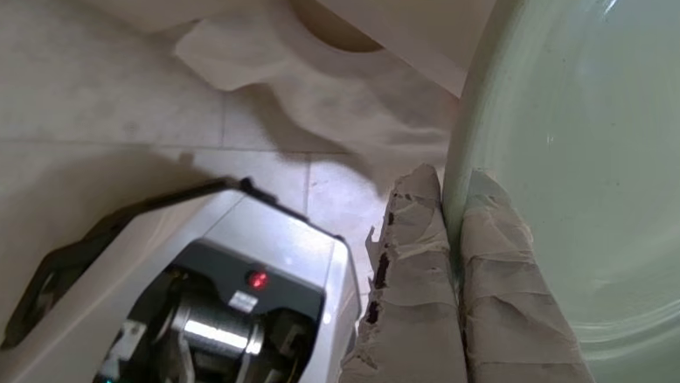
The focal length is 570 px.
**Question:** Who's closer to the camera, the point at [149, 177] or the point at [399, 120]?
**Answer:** point at [399, 120]

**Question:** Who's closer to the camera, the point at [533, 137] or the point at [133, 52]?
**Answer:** point at [533, 137]

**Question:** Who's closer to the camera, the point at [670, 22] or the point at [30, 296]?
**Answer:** point at [670, 22]

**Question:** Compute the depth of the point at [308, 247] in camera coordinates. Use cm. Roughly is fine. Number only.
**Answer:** 101

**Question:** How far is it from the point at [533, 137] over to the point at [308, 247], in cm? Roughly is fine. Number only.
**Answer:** 88

